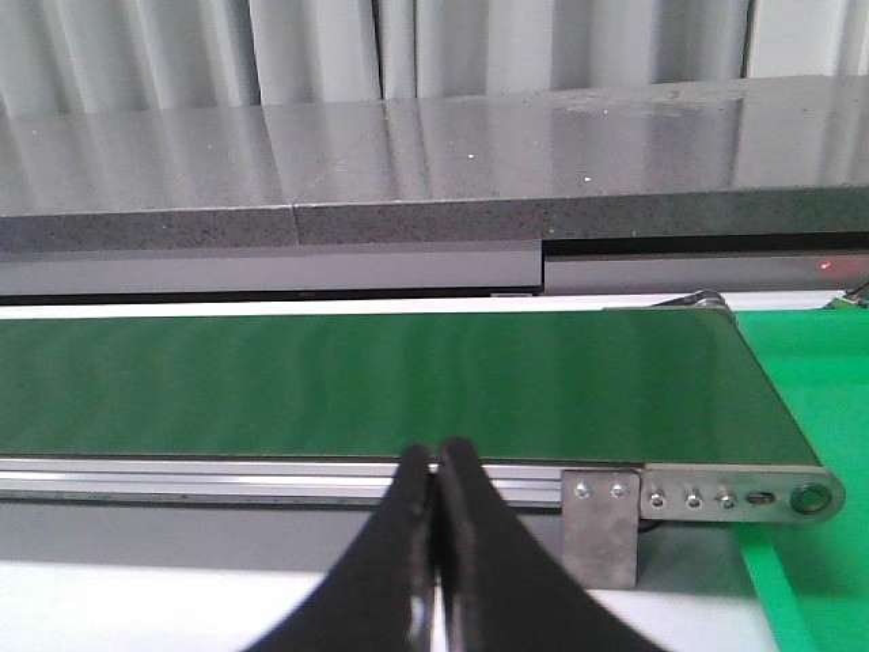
| the metal bracket left-right relation to gripper | right |
